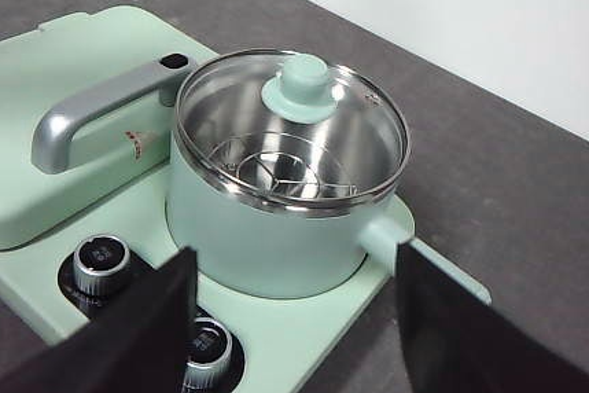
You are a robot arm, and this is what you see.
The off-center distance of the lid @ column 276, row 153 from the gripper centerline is 14 mm to the left.
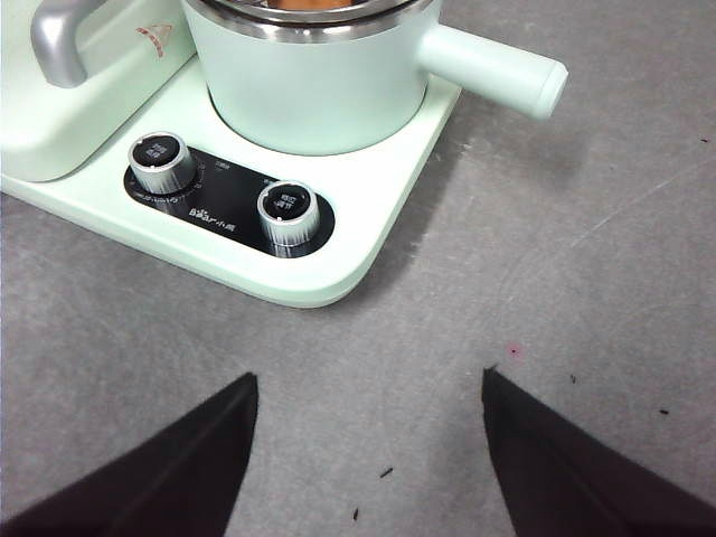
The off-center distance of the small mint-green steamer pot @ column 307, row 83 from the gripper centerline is 33 mm to the left.
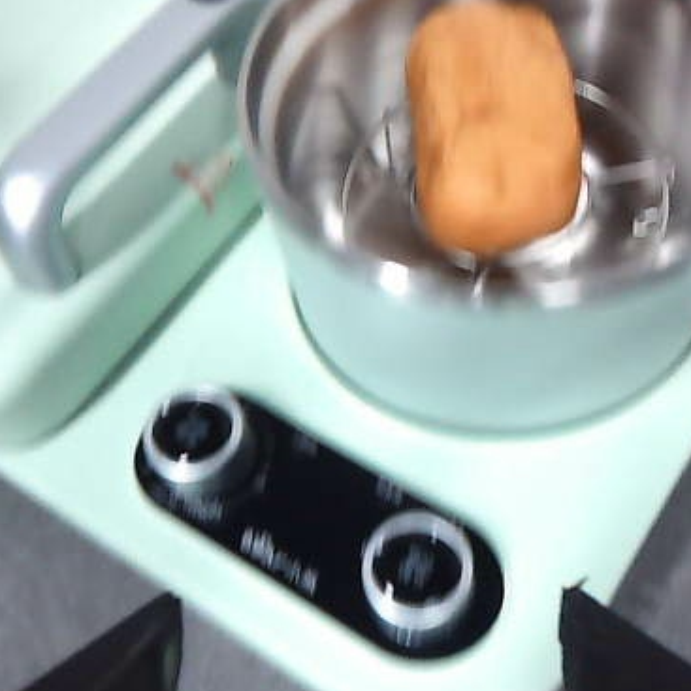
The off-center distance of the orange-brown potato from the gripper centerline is 35 mm to the right.
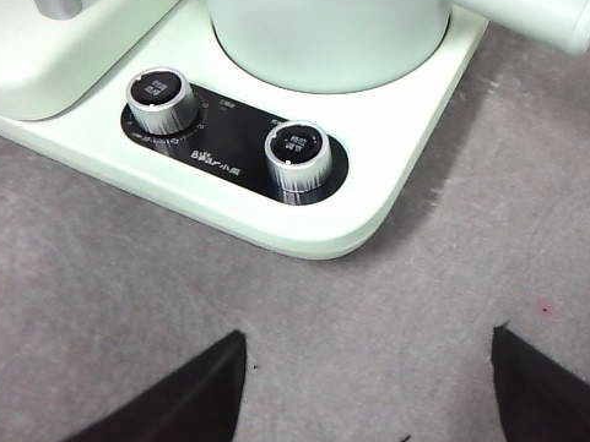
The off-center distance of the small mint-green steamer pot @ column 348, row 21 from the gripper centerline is 9 mm to the left.
